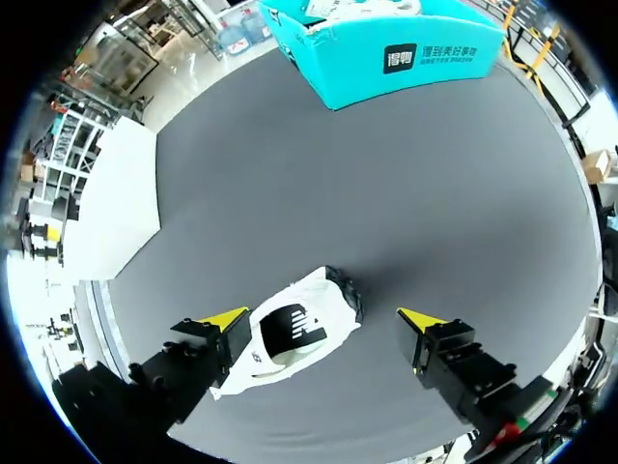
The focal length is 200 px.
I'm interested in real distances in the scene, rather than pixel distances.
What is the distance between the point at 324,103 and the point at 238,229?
24.8cm

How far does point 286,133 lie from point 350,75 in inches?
5.36

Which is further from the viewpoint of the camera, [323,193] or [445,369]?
[323,193]

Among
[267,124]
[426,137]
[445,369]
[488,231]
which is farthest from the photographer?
[267,124]

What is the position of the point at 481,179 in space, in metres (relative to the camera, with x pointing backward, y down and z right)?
(-0.233, -0.090, 0.243)

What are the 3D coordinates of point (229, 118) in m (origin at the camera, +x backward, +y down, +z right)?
(-0.317, -0.235, -0.185)

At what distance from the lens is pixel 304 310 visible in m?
0.225

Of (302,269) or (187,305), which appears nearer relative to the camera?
(302,269)

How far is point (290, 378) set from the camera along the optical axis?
25.9 cm

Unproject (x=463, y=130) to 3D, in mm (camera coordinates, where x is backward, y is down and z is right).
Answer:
(-242, -179, 231)

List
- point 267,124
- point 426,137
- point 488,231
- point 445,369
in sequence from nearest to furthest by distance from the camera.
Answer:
point 445,369, point 488,231, point 426,137, point 267,124

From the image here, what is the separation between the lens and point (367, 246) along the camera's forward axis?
0.257 m

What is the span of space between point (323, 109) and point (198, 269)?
0.342 meters

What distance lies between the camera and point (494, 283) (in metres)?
0.218

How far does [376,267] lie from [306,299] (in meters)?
0.112

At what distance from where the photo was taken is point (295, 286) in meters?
0.217

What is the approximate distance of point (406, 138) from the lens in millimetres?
258

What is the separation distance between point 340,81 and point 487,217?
0.288 meters

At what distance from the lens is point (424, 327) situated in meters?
0.077

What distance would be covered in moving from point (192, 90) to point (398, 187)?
56.8cm

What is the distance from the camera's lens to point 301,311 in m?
0.226

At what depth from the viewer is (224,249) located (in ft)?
0.963
